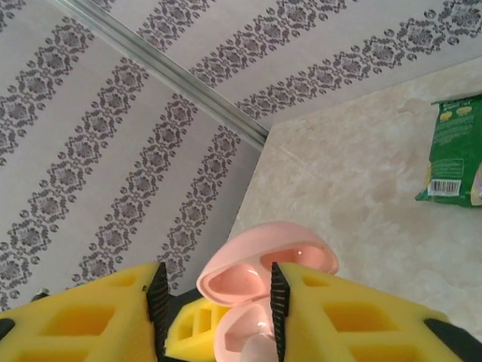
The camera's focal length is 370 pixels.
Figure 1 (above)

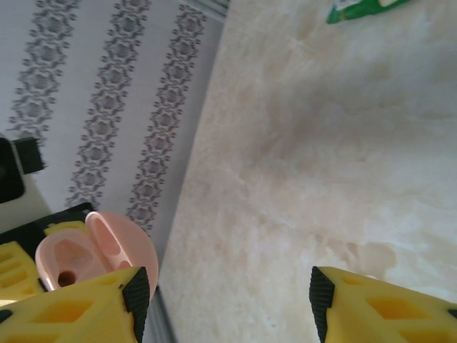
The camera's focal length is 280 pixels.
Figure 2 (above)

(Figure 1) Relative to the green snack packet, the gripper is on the left.
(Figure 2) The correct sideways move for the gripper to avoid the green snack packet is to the left.
